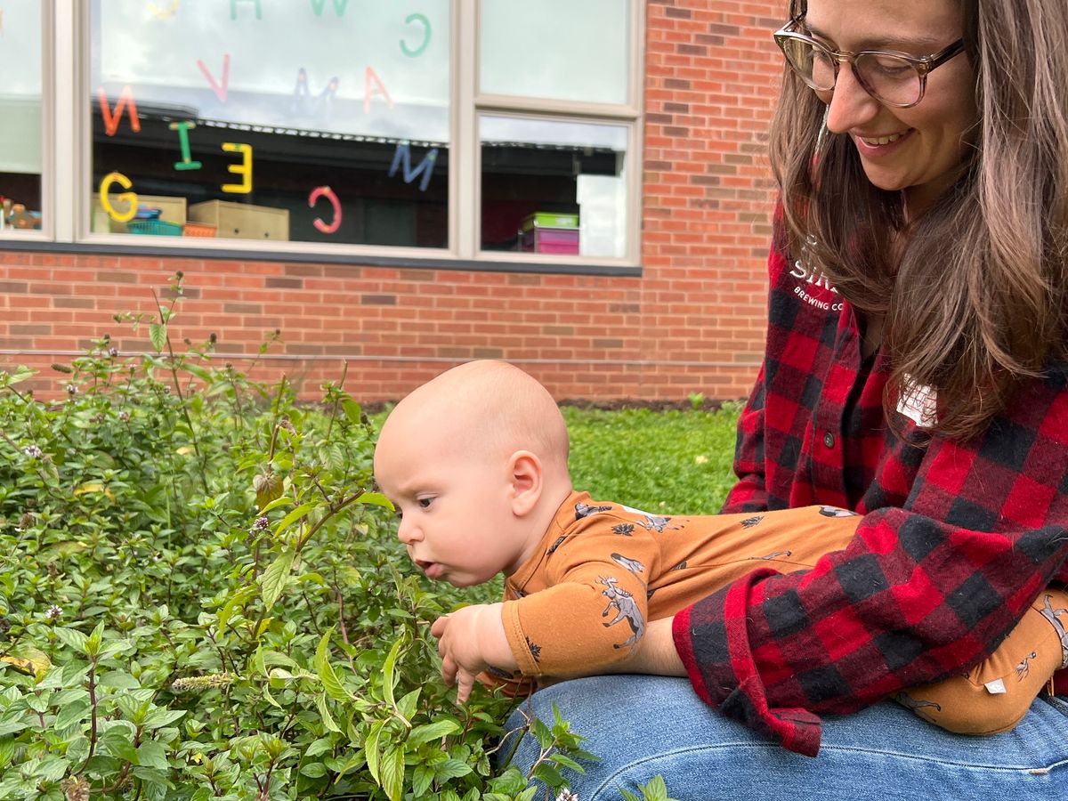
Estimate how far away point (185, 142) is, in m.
6.57
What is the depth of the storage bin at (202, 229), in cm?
658.6
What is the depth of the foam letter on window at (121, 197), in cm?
644.9
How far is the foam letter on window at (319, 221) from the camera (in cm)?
676.6
